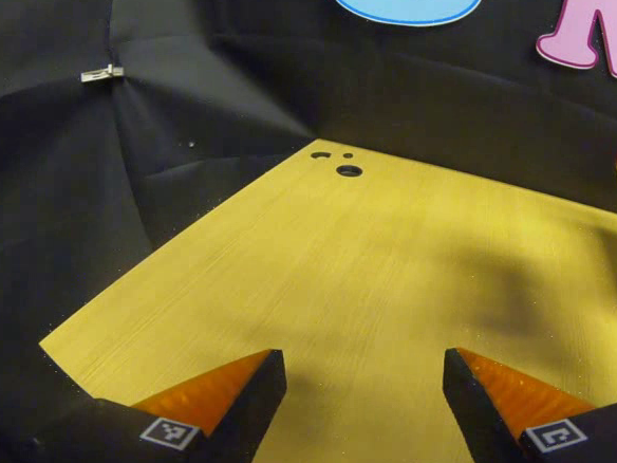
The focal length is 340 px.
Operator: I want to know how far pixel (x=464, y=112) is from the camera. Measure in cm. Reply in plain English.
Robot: In camera coordinates, pixel (x=464, y=112) has a depth of 56.6 centimeters.
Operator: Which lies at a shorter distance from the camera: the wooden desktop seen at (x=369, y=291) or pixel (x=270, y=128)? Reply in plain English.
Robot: Of the wooden desktop seen at (x=369, y=291) and pixel (x=270, y=128), the camera is closer to the wooden desktop seen at (x=369, y=291).
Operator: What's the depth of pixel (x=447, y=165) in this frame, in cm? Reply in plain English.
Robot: From the viewpoint of this photo, pixel (x=447, y=165) is 67.5 centimeters away.
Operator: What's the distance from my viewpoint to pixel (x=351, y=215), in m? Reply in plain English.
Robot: From where the picture was taken, pixel (x=351, y=215) is about 0.556 meters away.
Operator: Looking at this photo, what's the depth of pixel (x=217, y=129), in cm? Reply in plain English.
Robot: Looking through the camera, pixel (x=217, y=129) is about 77.8 centimeters away.
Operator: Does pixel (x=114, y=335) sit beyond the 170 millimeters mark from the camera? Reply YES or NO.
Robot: YES.
